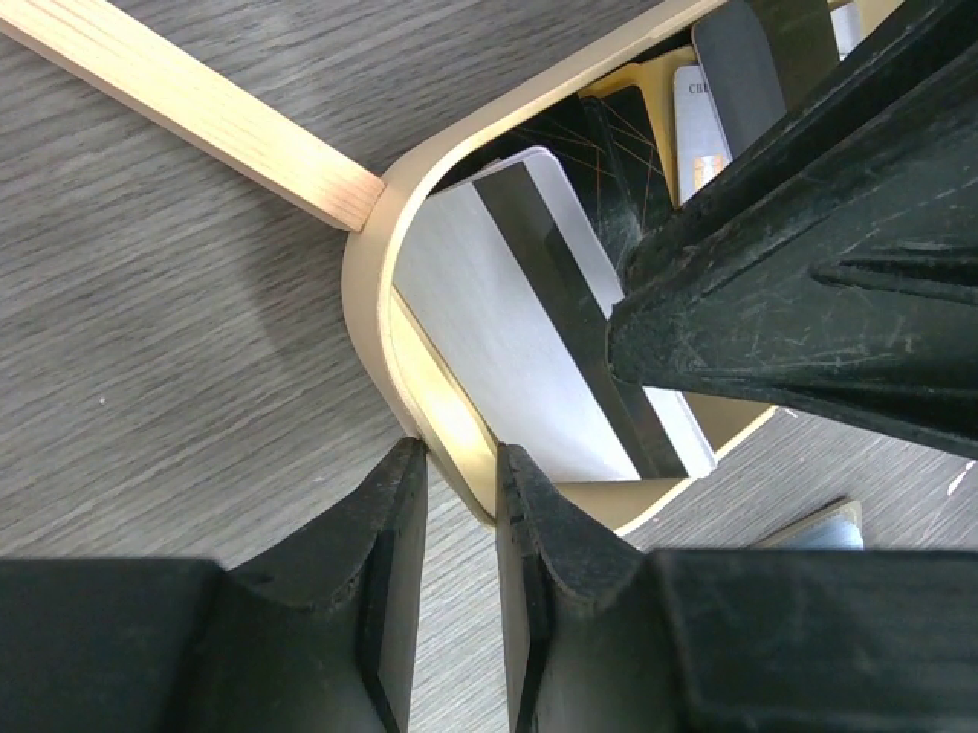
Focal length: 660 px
I need to move sideways to line up with the white credit card at pixel (700, 141), and the move is 64 millimeters right.
The approach-axis offset between the TCP and the white credit card at pixel (700, 141) is 75 millimeters.
